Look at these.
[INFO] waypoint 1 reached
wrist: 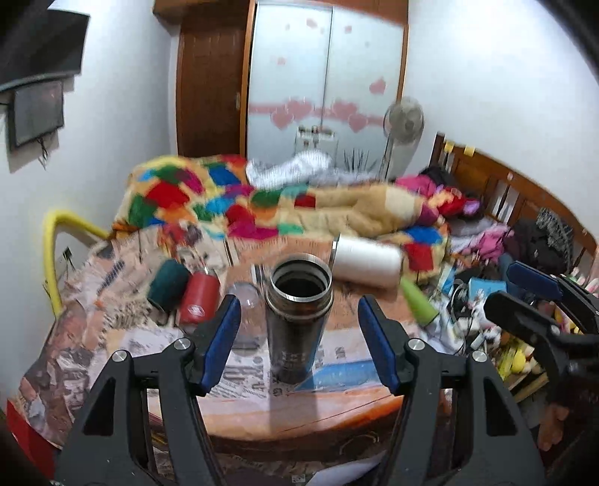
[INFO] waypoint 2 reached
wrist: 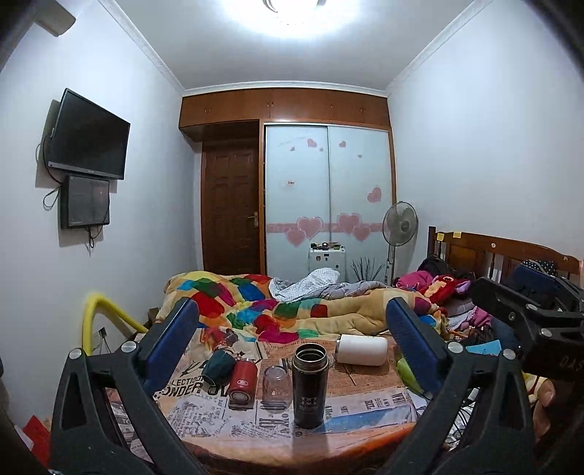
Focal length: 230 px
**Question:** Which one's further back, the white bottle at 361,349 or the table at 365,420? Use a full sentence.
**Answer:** Of the white bottle at 361,349 and the table at 365,420, the one sitting further away is the white bottle.

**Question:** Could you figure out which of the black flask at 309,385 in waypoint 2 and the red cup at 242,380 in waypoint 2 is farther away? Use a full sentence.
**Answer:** In terms of distance to the camera, between the black flask at 309,385 in waypoint 2 and the red cup at 242,380 in waypoint 2 the larger belongs to the red cup.

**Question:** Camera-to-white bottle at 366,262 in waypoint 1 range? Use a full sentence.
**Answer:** The depth of the white bottle at 366,262 in waypoint 1 is 42.4 centimeters.

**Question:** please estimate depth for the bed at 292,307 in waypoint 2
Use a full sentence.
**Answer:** The camera's distance to the bed at 292,307 in waypoint 2 comes out to 109.7 centimeters.

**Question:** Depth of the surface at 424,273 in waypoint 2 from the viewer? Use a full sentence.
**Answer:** Relative to the camera, the surface at 424,273 in waypoint 2 sits at a depth of 147.9 centimeters.

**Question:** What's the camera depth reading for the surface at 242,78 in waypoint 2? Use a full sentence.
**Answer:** Along the camera's viewing axis, the surface at 242,78 in waypoint 2 is 211.2 centimeters out.

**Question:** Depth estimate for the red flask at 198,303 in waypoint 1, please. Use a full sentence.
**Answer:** Seen from the camera, the red flask at 198,303 in waypoint 1 lies at a depth of 33.6 centimeters.

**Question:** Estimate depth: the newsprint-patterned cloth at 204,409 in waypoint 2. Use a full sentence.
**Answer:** The newsprint-patterned cloth at 204,409 in waypoint 2 is at a depth of 37.7 centimeters.

